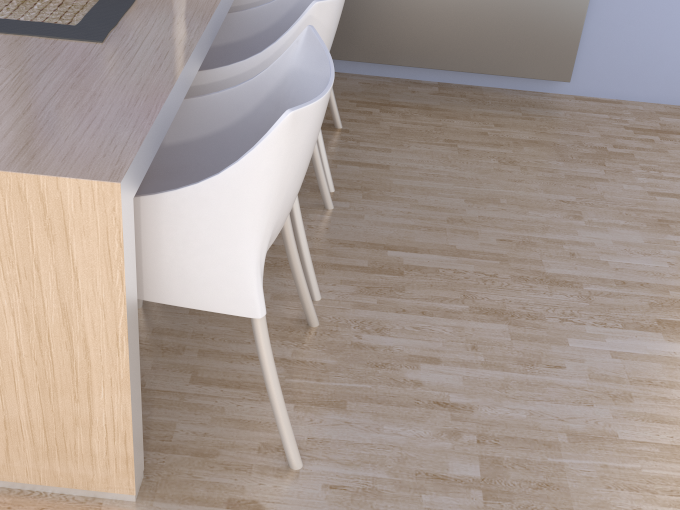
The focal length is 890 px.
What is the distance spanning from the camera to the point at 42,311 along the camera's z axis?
1502 mm

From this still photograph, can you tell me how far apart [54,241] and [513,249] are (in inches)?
61.9

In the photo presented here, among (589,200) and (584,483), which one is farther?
(589,200)

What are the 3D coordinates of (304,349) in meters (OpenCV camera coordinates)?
(-0.09, 0.23, 2.18)

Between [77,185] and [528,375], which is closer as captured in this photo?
[77,185]

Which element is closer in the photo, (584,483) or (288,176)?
(288,176)

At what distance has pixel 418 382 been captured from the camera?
83.5 inches

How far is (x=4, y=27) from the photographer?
1851 mm

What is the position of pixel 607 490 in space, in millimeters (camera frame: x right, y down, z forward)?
(560, 493, 1891)

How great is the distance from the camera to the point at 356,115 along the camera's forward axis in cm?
336

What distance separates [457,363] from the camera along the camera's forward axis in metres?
2.19

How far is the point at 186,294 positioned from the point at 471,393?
2.57ft

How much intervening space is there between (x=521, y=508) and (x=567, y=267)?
0.95 m

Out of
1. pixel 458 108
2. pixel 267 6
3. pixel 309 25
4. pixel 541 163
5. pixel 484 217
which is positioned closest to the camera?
pixel 309 25

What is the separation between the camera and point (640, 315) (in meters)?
2.43

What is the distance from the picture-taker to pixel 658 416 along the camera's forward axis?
2098 mm

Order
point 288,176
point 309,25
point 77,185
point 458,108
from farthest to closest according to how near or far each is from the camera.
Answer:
point 458,108 > point 309,25 > point 288,176 > point 77,185

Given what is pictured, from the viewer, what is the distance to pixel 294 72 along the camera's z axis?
1.86m

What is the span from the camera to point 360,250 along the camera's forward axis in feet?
8.45

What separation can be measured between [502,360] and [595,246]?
68cm

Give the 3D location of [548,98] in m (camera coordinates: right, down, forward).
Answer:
(0.86, -0.65, 3.66)

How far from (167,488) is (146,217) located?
58cm

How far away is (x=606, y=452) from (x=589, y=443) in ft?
0.13
